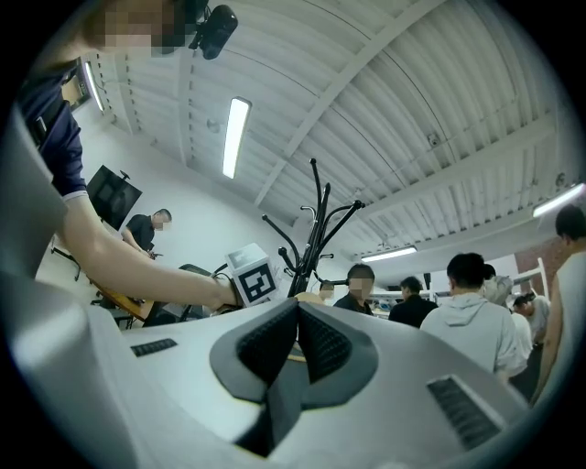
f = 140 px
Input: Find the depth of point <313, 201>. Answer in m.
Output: Looks like 2.39 meters.
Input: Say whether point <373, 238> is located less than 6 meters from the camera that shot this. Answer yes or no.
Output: Yes.
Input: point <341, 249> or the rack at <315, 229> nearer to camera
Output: The rack at <315, 229>, it seems.
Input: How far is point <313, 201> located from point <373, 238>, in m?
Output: Approximately 1.55 meters.
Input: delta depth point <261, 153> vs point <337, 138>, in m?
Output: 0.48 meters behind.
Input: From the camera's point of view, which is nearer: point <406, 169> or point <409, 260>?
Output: Point <406, 169> sits closer.
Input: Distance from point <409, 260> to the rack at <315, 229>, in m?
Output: That's roughly 3.41 meters.
